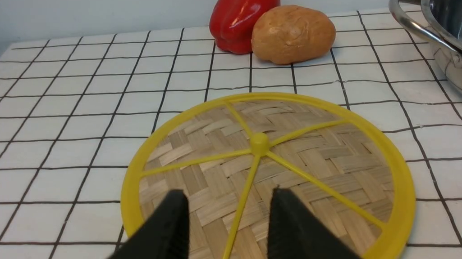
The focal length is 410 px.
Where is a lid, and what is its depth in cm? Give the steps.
Position in the image: (251, 143)
Edge pixels: (123, 185), (411, 180)
Size in the image = √((411 - 123)² + (185 - 180)²) = 288 px
True size ≈ 21.4 cm
Depth = focal length · true size / size in the image = 410 · 21.4 / 288 = 30.5 cm
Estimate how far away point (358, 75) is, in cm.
42.9
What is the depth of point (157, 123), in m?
0.398
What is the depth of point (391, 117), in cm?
37.3
